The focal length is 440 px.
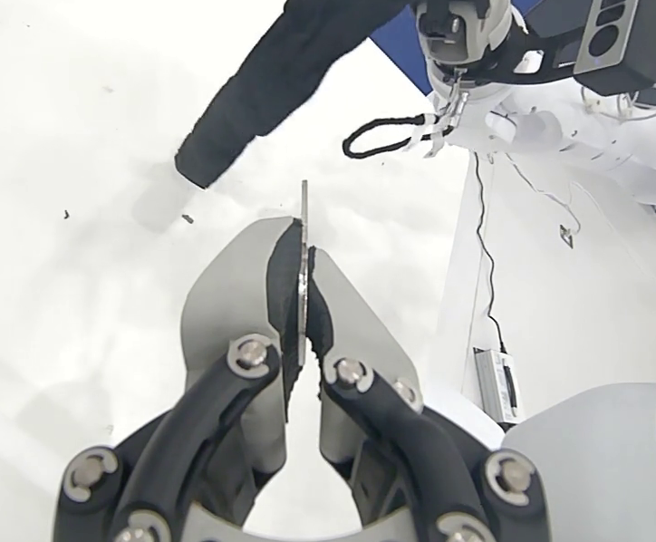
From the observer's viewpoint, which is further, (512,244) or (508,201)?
(508,201)

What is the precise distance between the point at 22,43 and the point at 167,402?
312 mm

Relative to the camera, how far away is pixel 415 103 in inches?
27.87

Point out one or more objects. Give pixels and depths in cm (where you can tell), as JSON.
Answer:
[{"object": "black sleeve", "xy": [295, 45], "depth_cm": 22.2}, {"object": "key", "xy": [304, 222]}]

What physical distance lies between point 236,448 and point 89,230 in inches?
10.93

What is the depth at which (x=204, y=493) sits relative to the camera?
72 mm

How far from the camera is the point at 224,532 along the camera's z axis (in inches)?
2.46

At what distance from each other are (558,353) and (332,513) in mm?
1981

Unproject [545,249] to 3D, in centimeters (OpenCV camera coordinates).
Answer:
(117.0, -11.5, 237.6)

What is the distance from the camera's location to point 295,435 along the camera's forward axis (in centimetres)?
34.3

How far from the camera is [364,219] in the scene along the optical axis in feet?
1.666

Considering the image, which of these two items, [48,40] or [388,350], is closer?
[388,350]

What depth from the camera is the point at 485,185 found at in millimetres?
2271

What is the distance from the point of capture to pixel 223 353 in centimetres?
9.6

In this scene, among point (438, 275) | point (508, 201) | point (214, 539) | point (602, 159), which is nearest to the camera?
point (214, 539)

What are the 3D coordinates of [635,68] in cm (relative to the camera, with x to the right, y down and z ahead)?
(16.5, -10.8, 22.9)

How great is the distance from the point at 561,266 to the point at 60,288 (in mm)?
2598

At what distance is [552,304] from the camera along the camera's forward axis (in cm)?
217.4
